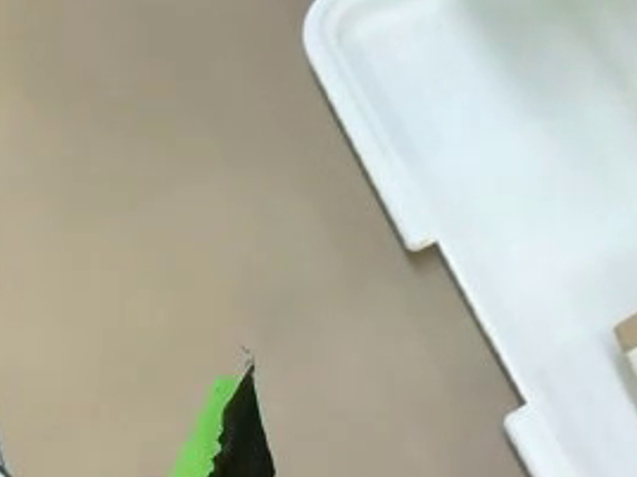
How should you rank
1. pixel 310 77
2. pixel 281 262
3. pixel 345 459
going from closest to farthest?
pixel 345 459 < pixel 281 262 < pixel 310 77

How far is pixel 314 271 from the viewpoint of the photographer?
1.550 feet

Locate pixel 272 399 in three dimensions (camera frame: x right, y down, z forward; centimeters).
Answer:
(-2.6, 8.5, 44.9)

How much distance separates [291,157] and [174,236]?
3.21 inches

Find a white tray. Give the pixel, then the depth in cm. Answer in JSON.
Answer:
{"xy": [507, 112], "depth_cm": 48.6}

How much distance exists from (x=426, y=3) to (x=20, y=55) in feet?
0.909

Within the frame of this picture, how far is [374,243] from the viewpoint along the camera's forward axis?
47.4 centimetres

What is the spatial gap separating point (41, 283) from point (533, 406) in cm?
28.6

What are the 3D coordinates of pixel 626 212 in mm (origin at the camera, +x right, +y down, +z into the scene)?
(169, -13, 455)

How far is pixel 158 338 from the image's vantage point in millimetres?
470

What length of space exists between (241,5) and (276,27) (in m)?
0.031

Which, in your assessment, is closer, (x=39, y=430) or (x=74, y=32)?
(x=39, y=430)

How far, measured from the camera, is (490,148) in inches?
18.89

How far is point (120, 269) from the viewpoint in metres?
0.489

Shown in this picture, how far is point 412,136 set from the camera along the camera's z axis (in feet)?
1.599

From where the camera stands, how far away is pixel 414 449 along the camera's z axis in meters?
0.429

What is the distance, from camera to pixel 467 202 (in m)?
0.469

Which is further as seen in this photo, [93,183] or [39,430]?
[93,183]
